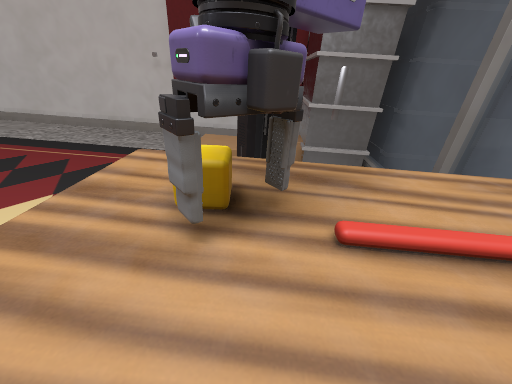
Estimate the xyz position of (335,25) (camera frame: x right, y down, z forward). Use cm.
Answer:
(23.7, -49.6, 67.3)

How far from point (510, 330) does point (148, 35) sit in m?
3.842

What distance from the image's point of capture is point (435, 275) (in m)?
0.186

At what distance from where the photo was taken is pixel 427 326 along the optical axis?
14.7 centimetres

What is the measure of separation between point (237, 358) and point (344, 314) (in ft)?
0.246

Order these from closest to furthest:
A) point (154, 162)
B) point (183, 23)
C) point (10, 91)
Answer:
point (154, 162)
point (183, 23)
point (10, 91)

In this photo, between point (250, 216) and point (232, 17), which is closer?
point (232, 17)

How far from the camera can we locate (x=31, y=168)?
2.029 meters

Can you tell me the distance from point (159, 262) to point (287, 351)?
11.4 centimetres

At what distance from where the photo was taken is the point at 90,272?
0.169m

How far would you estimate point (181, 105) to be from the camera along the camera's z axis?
14.0cm

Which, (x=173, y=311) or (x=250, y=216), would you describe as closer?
(x=173, y=311)

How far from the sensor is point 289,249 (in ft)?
0.667

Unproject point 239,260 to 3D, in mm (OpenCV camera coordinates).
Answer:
(-14, 57, 188)

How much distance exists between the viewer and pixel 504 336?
144 mm

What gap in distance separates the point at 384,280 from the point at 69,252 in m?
0.255

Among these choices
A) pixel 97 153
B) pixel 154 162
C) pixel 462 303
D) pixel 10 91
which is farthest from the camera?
pixel 10 91

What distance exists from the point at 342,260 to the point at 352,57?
2127 millimetres

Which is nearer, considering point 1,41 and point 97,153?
point 97,153

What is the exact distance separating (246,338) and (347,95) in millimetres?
2249

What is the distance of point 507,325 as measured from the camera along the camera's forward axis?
150 mm

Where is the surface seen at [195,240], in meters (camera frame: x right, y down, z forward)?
(-0.055, 0.044, 0.207)

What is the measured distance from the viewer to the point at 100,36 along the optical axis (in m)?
2.984
